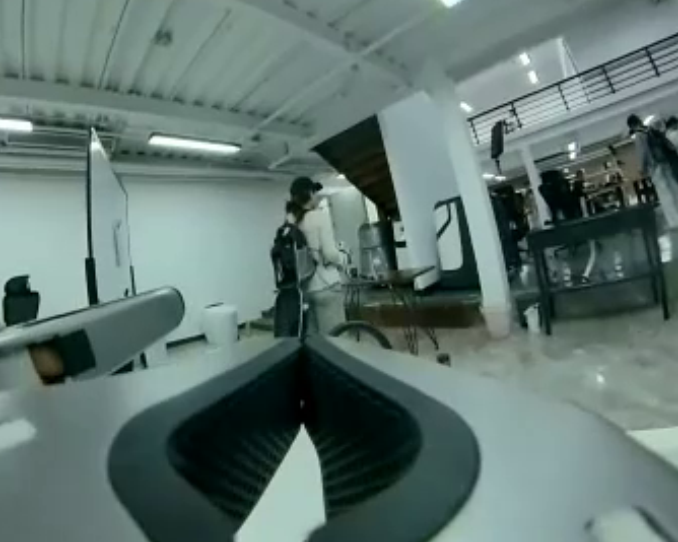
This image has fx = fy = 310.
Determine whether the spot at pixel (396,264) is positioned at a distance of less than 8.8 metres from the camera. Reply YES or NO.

YES

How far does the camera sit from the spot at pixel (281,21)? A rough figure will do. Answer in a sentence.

The spot at pixel (281,21) sits about 1.6 metres away.

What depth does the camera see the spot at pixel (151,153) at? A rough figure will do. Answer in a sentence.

The depth is 3.7 metres.

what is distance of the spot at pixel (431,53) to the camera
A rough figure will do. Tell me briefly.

Close to 2.7 metres.

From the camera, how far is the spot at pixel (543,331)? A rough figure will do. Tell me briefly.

Looks like 2.4 metres.

